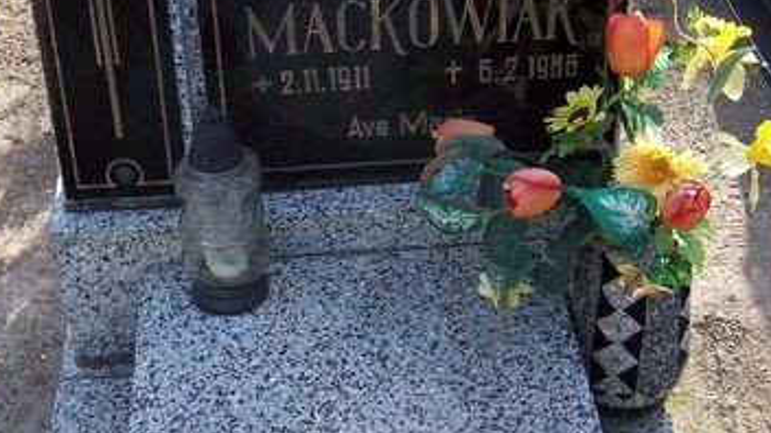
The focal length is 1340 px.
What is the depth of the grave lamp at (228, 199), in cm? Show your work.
Edge pixels: (213, 108), (229, 314)
Physical size: about 27.7 cm
Apparent size = sqrt((229 - 213)^2 + (314 - 108)^2) = 207 px
Depth = focal length * physical size / apparent size = 1340 * 27.7 / 207 = 179.3 cm
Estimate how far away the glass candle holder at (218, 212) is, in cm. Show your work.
Edge pixels: (214, 109), (231, 316)
Physical size: about 27.8 cm
Apparent size = sqrt((231 - 214)^2 + (316 - 109)^2) = 208 px
Depth = focal length * physical size / apparent size = 1340 * 27.8 / 208 = 179.1 cm
